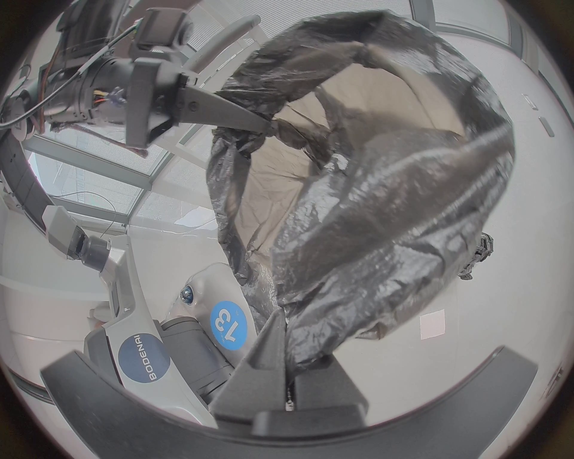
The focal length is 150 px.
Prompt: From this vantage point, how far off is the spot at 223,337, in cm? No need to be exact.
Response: 26

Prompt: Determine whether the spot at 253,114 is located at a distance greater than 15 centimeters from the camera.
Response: no

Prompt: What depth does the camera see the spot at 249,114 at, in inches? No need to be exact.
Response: 4

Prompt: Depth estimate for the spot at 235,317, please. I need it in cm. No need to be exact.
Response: 26

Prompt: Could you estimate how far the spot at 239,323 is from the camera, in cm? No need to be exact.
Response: 25

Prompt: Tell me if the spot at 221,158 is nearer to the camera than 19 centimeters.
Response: yes

